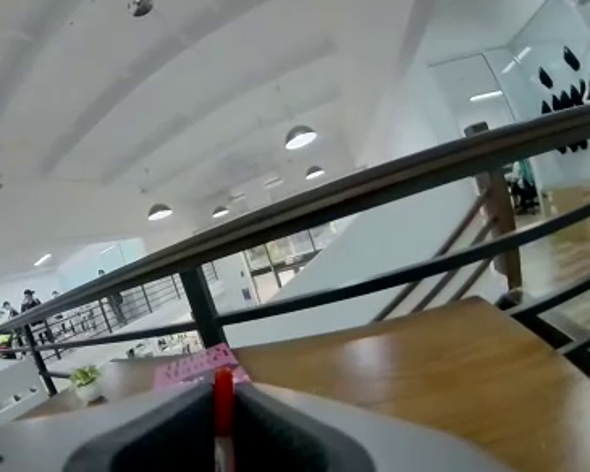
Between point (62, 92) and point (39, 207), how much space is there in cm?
222.7

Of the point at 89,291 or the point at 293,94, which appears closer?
the point at 89,291

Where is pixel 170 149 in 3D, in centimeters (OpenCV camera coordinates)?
(-234.5, -177.4, 424.8)

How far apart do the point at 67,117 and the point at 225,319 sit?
389.3 cm

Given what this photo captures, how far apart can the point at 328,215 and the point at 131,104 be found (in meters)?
3.86

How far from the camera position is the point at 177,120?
367.6 cm

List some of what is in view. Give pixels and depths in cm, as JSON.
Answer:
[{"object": "red marker", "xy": [223, 435], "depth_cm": 8.3}]

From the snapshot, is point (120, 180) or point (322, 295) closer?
point (322, 295)

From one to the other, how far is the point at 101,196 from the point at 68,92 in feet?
8.12

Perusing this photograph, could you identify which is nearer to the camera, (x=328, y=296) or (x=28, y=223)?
(x=328, y=296)

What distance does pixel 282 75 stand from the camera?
3739mm

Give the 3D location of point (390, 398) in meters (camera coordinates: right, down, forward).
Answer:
(0.122, 0.184, 0.254)

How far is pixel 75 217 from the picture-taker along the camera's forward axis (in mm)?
3432

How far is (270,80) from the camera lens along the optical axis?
3.74m

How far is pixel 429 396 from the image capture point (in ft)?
0.78

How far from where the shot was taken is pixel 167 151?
13.955 feet

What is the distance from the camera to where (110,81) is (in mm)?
2335

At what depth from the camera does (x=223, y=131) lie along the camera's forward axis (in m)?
4.50
